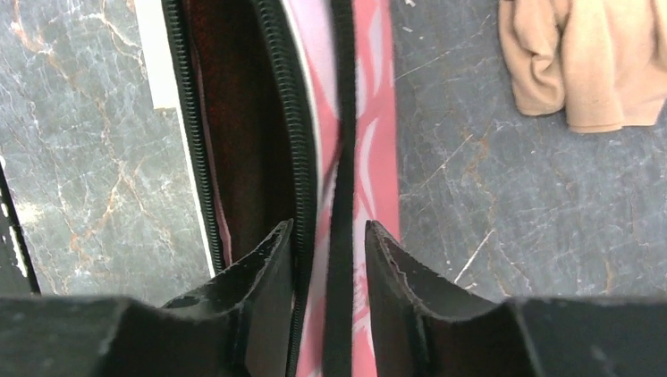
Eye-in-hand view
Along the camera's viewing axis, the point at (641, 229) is 0.354 meters out.
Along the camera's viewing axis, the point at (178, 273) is 0.345 meters out.
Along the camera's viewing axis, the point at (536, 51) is 0.286 meters out.
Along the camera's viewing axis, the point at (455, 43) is 0.312 meters out.
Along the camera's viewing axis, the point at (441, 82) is 0.318 meters out.
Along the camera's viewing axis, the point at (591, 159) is 0.338 meters out.
